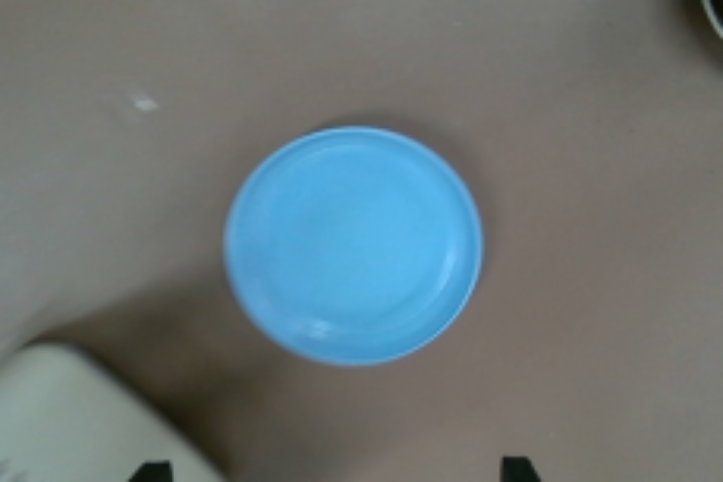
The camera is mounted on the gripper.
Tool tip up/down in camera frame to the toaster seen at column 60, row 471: Down.
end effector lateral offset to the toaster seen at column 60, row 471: Left by 20.9 cm.
